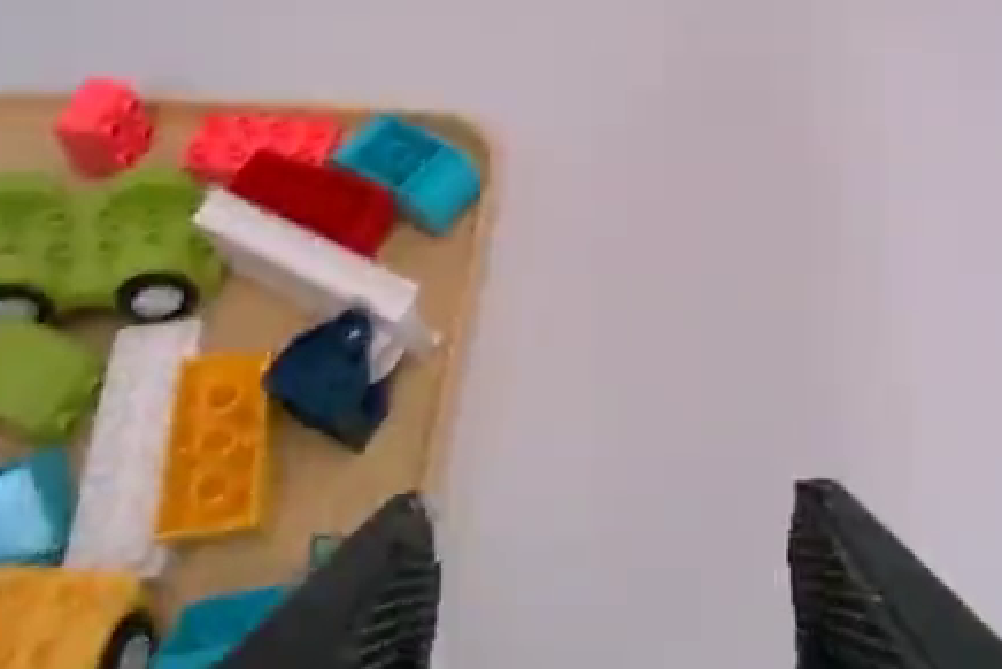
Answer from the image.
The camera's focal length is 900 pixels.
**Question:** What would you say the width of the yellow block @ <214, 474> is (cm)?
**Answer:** approximately 3.3 cm

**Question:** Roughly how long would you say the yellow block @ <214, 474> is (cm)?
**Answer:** approximately 6.3 cm

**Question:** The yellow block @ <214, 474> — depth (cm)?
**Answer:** approximately 29.1 cm

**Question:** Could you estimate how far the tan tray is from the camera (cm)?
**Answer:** approximately 30.9 cm

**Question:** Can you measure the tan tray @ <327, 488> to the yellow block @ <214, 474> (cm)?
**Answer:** approximately 3.8 cm

